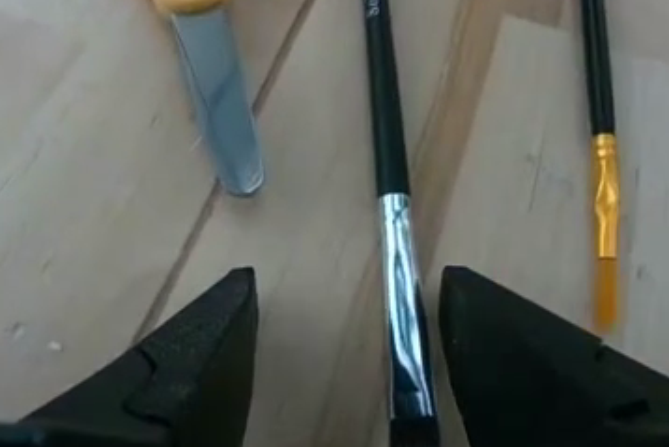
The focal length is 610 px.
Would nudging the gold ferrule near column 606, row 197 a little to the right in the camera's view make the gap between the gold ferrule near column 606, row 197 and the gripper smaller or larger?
larger
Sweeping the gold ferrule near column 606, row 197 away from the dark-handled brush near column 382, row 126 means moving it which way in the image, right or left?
right
